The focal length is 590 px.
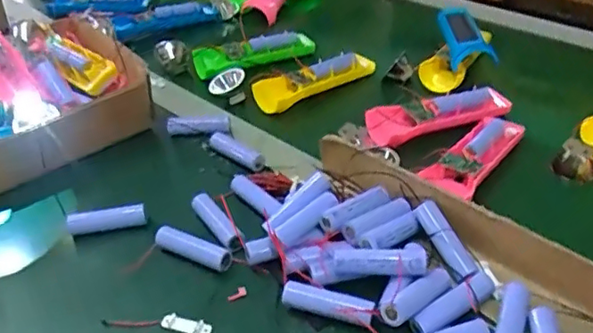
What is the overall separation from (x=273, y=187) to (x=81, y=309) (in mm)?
189

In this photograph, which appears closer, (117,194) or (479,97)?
(117,194)

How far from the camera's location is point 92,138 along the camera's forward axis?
0.599 m

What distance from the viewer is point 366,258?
16.36 inches

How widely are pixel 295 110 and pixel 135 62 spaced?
0.648ft

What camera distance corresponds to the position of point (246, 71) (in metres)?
0.692

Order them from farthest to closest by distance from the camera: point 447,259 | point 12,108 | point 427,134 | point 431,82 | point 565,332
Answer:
point 431,82 > point 427,134 > point 12,108 > point 447,259 > point 565,332

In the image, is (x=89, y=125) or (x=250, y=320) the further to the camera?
(x=89, y=125)

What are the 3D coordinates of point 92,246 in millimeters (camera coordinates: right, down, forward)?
(-175, 69, 505)

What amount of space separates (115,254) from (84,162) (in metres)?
0.142

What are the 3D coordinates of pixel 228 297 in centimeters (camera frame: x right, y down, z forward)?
(-5.1, 9.8, 44.1)

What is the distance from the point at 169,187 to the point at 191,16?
1.271ft

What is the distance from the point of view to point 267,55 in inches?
29.93

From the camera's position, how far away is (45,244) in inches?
20.03

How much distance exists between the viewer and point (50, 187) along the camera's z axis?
56.7 centimetres

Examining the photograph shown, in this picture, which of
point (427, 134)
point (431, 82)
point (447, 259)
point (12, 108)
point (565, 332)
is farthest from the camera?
point (431, 82)

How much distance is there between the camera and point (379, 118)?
60.2 centimetres

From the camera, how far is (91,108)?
0.570 meters

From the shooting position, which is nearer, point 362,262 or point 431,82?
point 362,262

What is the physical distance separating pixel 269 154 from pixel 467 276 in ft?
0.792

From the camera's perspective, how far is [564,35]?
30.67 inches

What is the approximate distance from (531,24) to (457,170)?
370 mm

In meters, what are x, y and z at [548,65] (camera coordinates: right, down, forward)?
(0.427, -0.170, 0.992)
